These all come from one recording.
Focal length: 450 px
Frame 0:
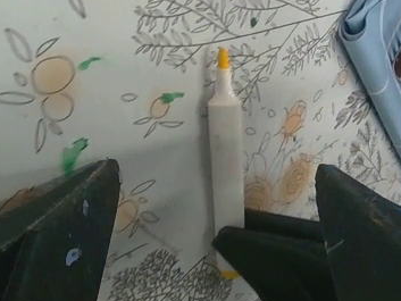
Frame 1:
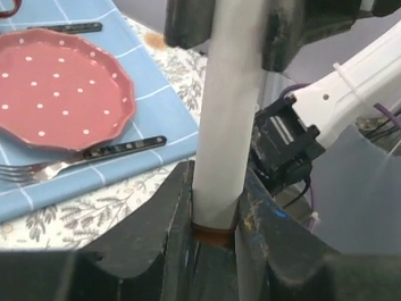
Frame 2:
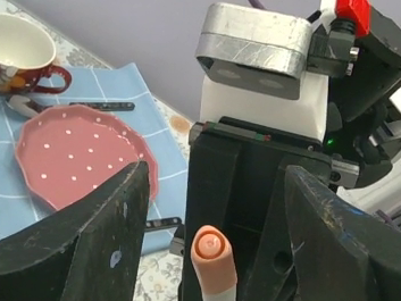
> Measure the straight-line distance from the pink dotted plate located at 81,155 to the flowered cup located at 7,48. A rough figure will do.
about 19 cm
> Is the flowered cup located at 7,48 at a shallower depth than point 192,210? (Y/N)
N
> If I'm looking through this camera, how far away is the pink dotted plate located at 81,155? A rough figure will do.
about 62 cm
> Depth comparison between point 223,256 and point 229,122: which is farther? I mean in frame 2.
point 229,122
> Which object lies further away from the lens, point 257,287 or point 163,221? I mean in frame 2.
point 163,221
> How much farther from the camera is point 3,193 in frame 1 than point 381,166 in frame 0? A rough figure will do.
12 cm
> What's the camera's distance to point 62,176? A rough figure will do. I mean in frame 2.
about 58 cm
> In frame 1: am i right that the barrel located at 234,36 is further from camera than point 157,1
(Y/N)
N
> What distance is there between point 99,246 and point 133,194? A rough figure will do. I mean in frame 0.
about 4 cm
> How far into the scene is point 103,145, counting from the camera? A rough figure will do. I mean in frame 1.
about 54 cm
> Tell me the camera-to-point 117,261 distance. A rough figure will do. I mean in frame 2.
about 11 cm
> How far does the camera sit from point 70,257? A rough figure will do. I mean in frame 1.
about 4 cm
